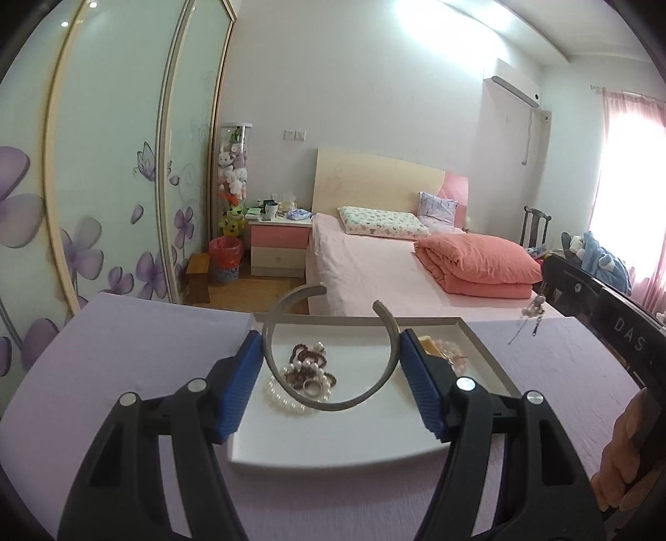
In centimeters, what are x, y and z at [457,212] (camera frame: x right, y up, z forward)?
(120.4, 57.1, 221.1)

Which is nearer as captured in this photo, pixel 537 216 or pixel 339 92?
pixel 339 92

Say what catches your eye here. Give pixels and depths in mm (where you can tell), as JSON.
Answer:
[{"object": "pearl bracelet", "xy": [287, 402]}, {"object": "shallow white tray", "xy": [333, 454], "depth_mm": 195}, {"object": "bed", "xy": [375, 266], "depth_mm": 1351}, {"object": "open metal bangle", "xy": [329, 402]}, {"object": "dark beaded bracelet", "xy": [306, 362]}, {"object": "small dangling charm", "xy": [533, 310]}]

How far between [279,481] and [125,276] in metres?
1.146

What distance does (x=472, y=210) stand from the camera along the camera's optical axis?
236.4 cm

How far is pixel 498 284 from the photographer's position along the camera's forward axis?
116.0 centimetres

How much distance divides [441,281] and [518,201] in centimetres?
219.4

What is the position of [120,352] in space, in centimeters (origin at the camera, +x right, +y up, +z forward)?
(-28.2, -10.8, 24.2)

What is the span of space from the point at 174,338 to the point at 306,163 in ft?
6.436

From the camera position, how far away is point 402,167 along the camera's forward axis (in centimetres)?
204.0

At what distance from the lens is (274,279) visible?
76.80 inches

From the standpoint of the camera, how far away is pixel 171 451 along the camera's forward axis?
0.519 ft

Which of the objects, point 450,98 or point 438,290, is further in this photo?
point 450,98

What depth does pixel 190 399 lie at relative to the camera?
0.207 ft

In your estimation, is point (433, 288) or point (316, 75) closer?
point (433, 288)

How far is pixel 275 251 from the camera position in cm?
190.1

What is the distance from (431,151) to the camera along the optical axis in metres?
2.061

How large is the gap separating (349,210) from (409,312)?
45.12 inches
